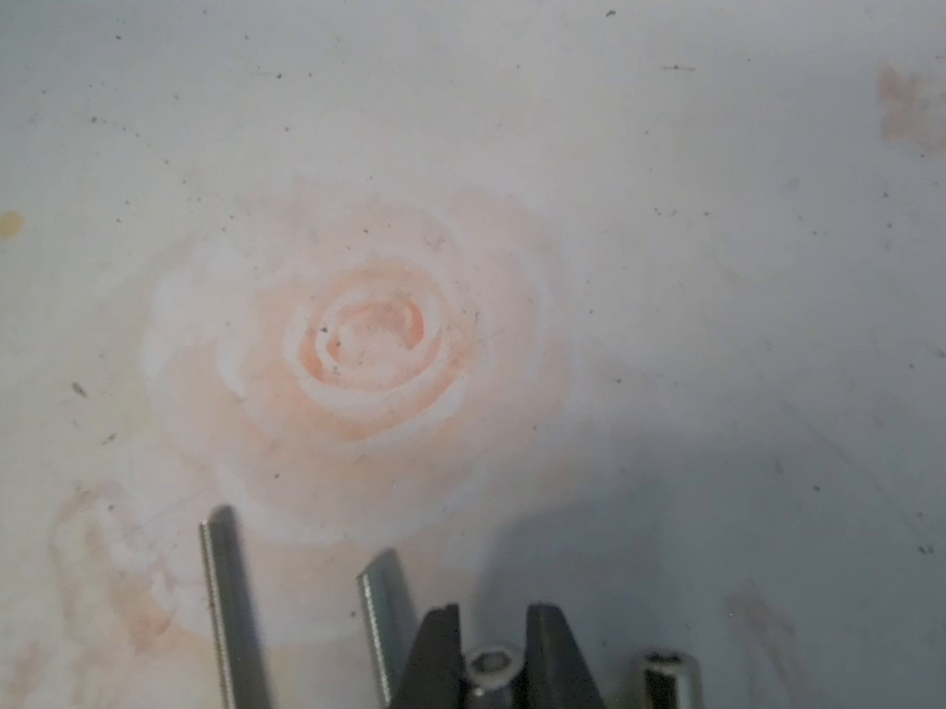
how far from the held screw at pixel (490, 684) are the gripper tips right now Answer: 0.014 m
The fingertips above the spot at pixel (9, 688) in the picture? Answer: yes
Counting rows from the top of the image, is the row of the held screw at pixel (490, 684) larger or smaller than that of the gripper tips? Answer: larger
